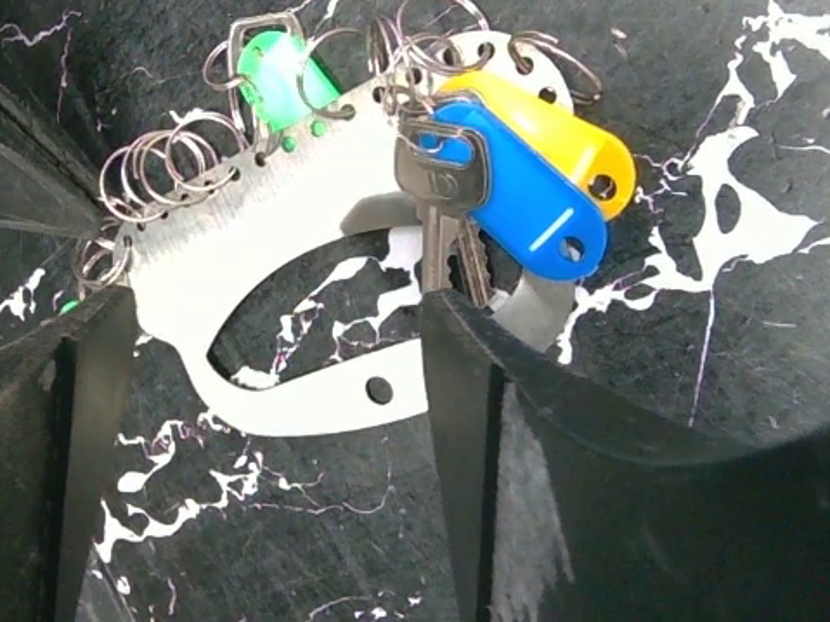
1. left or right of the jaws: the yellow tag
right
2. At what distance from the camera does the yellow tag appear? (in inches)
6.0 inches
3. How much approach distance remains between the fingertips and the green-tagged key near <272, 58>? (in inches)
3.0 inches
